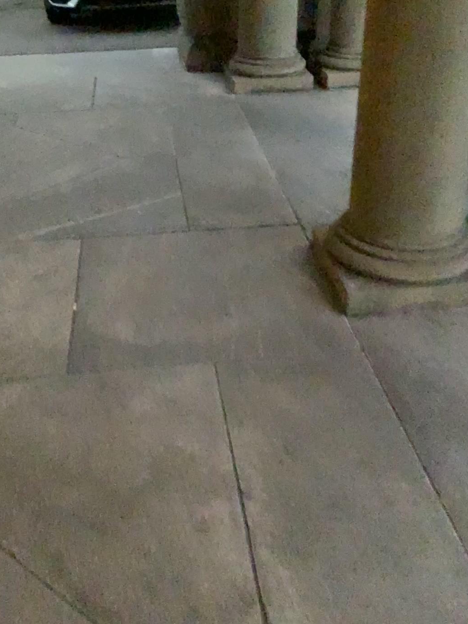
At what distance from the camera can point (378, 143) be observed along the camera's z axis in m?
2.49

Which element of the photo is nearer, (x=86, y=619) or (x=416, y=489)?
(x=86, y=619)

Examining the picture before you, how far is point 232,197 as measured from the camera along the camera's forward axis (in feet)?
11.7

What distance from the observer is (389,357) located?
245cm

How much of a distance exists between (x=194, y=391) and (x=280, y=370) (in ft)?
0.96

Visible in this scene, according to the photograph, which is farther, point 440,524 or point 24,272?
point 24,272

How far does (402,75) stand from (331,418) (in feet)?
3.70

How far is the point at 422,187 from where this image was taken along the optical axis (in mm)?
2535

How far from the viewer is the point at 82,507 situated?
1878 mm

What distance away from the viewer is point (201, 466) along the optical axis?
2007 mm

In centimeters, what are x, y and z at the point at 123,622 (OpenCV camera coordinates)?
(-24, 67, 161)

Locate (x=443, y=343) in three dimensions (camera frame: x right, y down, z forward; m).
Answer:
(0.71, 0.11, 2.52)

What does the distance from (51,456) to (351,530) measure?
0.83 meters

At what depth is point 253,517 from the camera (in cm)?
186

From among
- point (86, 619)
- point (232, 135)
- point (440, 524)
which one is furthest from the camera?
point (232, 135)

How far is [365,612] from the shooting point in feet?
5.38

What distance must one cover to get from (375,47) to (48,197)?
1865mm

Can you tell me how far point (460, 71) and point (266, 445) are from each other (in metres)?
1.33

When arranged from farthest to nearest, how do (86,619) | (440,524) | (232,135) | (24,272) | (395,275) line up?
1. (232,135)
2. (24,272)
3. (395,275)
4. (440,524)
5. (86,619)

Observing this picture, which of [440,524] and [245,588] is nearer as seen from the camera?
[245,588]

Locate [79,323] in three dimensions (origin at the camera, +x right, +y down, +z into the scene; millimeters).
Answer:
(-556, 41, 2594)

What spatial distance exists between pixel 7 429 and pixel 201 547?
72 centimetres

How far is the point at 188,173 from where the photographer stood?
3.81 m
